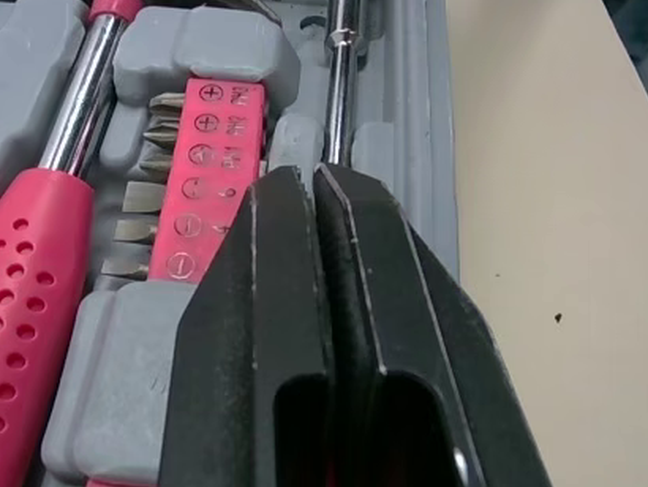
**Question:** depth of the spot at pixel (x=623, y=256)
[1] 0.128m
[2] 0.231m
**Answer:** 1

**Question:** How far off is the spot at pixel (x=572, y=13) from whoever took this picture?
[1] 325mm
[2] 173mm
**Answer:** 2

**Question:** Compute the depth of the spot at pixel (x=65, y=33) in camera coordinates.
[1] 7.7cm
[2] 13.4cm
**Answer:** 2

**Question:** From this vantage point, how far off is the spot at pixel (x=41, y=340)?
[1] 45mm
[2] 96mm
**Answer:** 2

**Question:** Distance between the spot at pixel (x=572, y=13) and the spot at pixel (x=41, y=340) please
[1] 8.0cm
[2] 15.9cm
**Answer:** 2

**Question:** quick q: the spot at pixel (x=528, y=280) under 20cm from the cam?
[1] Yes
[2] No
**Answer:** 1

